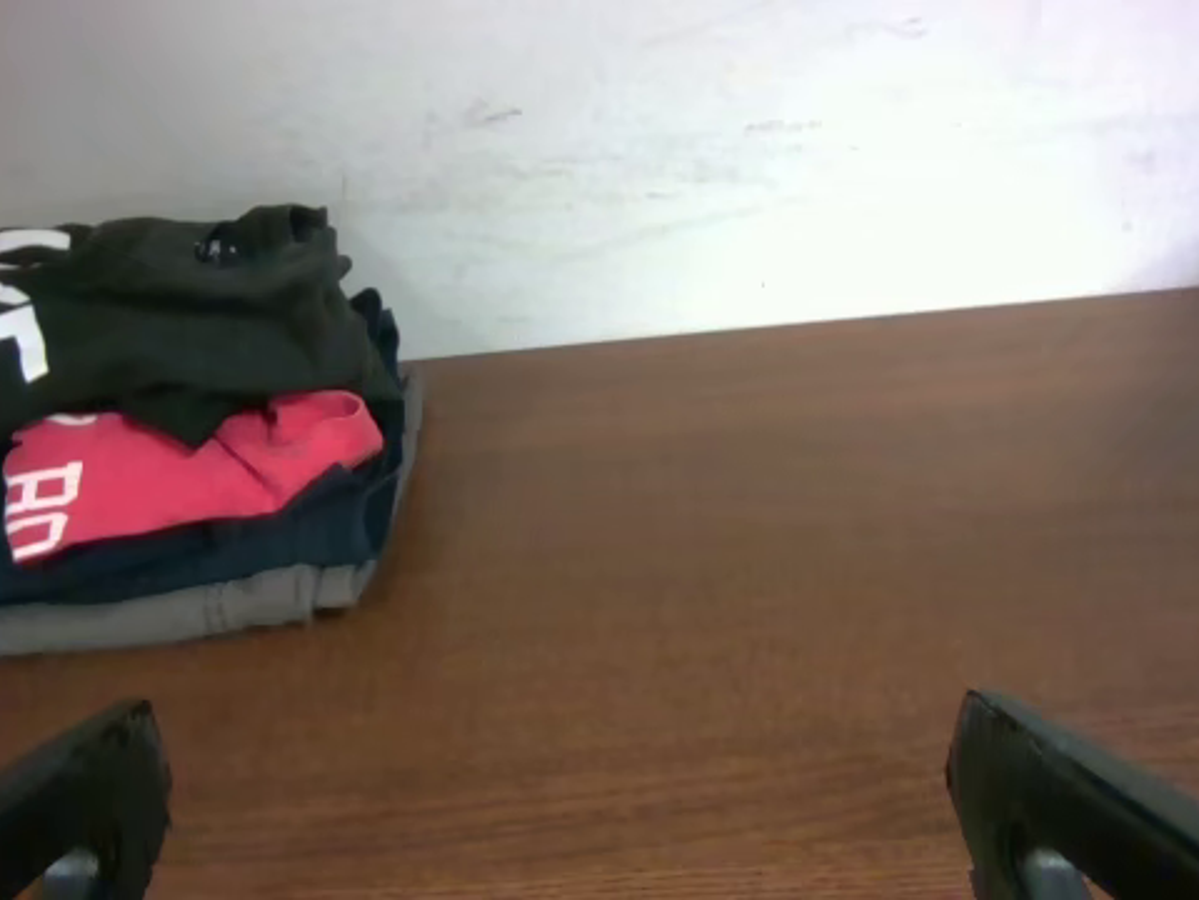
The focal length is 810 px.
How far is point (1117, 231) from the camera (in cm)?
58.3
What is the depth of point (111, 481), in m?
0.36
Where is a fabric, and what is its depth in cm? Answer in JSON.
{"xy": [103, 478], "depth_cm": 35.8}
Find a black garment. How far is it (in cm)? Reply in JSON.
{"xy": [158, 321], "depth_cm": 37.8}
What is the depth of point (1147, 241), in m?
0.59
